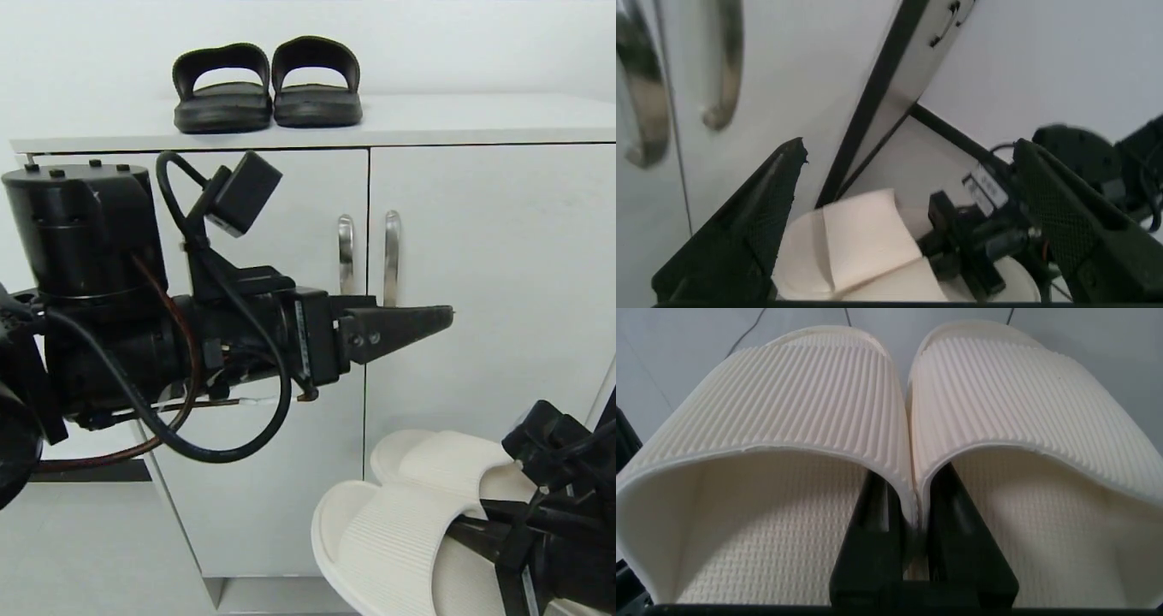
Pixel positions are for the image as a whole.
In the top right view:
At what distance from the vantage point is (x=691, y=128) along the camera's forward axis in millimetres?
217

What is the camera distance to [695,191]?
0.830 ft

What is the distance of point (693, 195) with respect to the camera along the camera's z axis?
0.831 feet

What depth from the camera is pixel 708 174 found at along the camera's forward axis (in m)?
0.257
